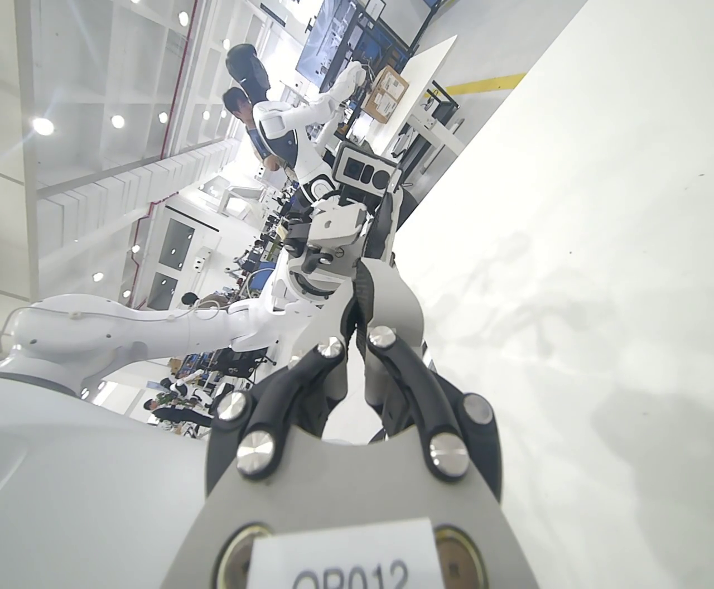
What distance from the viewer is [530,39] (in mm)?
1659

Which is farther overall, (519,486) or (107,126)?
(107,126)

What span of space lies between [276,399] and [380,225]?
0.17 meters

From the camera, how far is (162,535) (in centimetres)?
22.7

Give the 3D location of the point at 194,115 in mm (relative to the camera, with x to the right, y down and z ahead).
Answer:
(-3454, -3391, 5132)

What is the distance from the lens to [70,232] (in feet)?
11.98

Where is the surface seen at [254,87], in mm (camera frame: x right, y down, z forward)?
(-572, -1022, 1328)

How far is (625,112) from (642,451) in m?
0.31

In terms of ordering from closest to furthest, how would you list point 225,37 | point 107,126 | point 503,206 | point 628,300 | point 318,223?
1. point 318,223
2. point 628,300
3. point 503,206
4. point 107,126
5. point 225,37

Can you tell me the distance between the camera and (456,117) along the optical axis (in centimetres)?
217.1

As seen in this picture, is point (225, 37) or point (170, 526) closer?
point (170, 526)

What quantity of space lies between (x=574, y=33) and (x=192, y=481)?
0.79 meters

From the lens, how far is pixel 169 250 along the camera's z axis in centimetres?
529.9

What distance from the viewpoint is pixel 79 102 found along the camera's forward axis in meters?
3.39

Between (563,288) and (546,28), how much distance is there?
88.76 inches

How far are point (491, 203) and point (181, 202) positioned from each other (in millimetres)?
6434

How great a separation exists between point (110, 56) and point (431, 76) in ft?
16.37

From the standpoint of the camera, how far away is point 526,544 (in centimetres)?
18.4

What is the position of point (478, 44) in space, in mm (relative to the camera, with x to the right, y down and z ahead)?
(1065, -2158, 2315)

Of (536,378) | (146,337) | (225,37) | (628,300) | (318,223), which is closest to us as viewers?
(318,223)

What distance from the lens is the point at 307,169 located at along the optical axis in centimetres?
143.2

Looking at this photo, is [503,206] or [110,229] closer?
[503,206]

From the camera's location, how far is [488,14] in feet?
7.80
